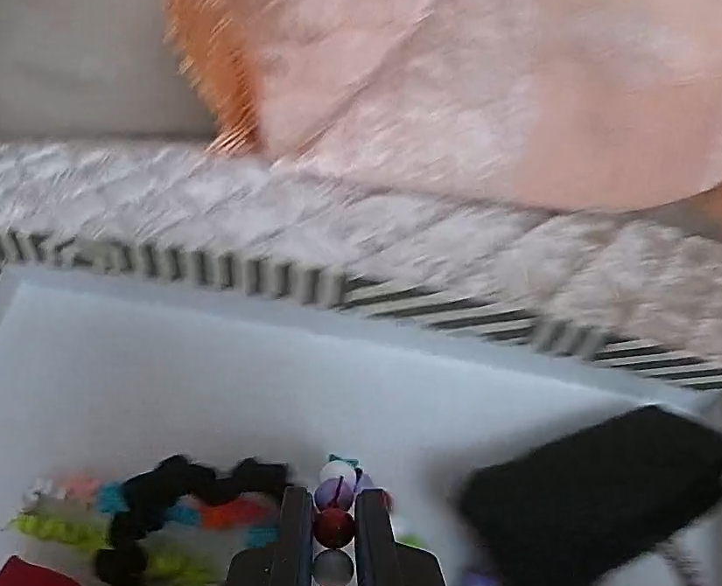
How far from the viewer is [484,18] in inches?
9.32

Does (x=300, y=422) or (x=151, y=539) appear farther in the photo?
(x=300, y=422)

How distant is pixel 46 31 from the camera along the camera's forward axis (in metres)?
0.259

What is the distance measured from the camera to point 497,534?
0.480 feet

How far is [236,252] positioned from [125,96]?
0.184 meters

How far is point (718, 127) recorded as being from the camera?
9.03 inches

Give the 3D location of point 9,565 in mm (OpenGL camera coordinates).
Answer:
(-102, -75, -116)

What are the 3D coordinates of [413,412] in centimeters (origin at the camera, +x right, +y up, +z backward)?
(2.0, -4.4, -19.5)

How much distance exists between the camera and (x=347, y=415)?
0.625 ft

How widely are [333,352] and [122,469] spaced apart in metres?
0.090

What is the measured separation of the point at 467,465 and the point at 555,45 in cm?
20.1

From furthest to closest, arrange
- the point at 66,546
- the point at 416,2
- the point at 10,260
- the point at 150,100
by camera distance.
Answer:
the point at 150,100 → the point at 416,2 → the point at 10,260 → the point at 66,546

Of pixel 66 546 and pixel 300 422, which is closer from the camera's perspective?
pixel 66 546

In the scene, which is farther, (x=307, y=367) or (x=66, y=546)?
(x=307, y=367)

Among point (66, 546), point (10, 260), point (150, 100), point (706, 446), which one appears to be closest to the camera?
point (66, 546)

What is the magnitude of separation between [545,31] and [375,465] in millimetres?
216

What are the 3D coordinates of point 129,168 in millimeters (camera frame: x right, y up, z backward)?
(-131, 76, -286)

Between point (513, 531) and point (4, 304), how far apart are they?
21.5 cm

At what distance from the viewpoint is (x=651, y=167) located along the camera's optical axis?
259 millimetres

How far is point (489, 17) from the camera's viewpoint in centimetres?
23.6

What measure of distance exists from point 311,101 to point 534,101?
0.365ft

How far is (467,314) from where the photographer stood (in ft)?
0.636

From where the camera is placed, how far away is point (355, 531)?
4.20 inches
